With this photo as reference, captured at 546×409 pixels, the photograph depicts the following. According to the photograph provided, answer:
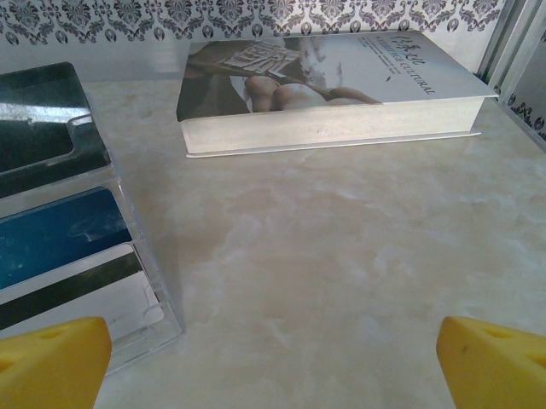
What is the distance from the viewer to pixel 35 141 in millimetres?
163

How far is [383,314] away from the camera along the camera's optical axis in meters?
0.189

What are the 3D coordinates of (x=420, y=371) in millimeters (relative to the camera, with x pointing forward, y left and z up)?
(166, -74, -82)

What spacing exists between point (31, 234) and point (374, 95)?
0.261 metres

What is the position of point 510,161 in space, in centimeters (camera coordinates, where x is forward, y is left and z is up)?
(28.2, -20.1, 4.0)

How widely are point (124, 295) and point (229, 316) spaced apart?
5.8 centimetres

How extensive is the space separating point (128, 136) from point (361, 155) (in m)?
0.219

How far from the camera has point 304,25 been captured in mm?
401

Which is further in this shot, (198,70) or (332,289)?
(198,70)

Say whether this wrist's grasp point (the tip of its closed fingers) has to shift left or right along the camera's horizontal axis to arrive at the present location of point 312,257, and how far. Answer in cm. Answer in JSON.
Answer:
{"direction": "right", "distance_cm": 2.5}

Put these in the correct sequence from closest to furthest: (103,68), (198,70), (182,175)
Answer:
(182,175)
(198,70)
(103,68)

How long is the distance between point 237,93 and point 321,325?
0.204 m

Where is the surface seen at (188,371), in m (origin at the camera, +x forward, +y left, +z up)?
(0.170, 0.043, -0.083)

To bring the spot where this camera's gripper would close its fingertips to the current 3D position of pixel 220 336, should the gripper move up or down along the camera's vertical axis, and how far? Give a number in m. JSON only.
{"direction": "down", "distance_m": 0.034}

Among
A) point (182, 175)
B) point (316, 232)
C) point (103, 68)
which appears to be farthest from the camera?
point (103, 68)

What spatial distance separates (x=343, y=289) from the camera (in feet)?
0.658

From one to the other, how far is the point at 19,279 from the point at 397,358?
0.186 meters

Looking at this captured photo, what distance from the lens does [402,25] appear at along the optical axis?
0.404 m

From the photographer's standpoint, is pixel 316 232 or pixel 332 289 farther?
pixel 316 232

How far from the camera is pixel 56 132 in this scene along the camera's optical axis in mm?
166

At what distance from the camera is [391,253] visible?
21.8 cm

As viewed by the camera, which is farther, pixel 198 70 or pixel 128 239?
pixel 198 70

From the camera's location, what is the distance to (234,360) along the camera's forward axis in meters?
0.173

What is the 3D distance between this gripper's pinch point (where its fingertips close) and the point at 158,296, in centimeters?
10.1

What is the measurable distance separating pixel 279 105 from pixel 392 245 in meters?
0.142

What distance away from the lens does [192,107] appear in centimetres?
27.7

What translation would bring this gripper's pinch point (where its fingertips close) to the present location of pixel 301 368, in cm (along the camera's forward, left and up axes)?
(7.6, -1.4, -4.6)
